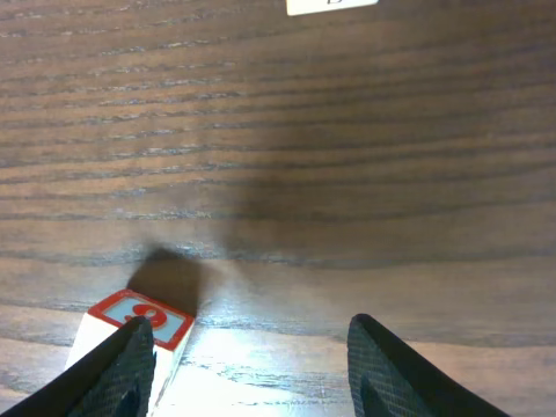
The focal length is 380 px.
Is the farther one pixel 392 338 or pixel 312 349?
pixel 312 349

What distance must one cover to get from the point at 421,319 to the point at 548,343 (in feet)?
0.136

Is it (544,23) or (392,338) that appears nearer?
(392,338)

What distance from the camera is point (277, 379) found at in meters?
0.135

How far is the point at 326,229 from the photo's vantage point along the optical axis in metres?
0.132

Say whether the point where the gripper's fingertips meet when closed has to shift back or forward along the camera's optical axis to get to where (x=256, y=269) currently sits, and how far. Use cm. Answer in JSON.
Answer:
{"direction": "forward", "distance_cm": 3.9}

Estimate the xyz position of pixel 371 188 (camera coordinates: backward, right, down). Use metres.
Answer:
(-0.131, 0.031, -0.007)

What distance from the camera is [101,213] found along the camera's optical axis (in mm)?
134

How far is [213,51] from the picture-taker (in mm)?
131

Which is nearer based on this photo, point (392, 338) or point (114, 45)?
point (392, 338)

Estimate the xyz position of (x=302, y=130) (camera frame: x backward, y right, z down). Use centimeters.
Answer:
(-13.1, 0.8, -2.7)

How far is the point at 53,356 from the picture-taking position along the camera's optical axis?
13.7 centimetres

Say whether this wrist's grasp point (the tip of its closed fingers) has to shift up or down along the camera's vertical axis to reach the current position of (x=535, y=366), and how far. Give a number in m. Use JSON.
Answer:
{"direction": "down", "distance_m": 0.018}

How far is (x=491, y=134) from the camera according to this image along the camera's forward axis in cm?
13.0

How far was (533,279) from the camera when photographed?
0.131 m

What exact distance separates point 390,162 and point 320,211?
1.14 inches

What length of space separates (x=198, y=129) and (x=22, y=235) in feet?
0.260

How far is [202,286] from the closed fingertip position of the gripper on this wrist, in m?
0.044

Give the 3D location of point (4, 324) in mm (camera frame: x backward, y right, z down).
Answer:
(-137, -106, 45)

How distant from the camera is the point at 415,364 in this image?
0.070 metres

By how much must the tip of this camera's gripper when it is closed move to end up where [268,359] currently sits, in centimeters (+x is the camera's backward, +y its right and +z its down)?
(-4.0, 0.5, 2.0)

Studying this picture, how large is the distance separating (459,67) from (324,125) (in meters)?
0.048

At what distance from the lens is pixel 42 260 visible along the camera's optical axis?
0.135m

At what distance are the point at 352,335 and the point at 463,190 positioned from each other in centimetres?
6.8
